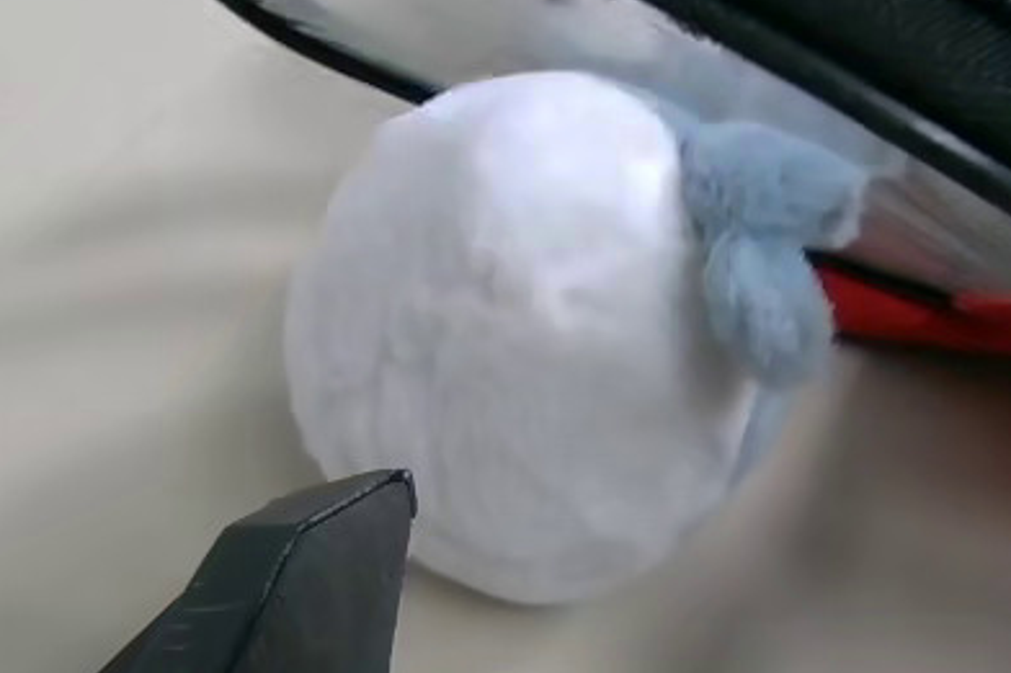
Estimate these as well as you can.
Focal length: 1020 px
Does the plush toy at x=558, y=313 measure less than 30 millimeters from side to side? No.
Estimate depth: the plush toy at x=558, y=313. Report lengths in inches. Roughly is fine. I'd estimate 4 inches.
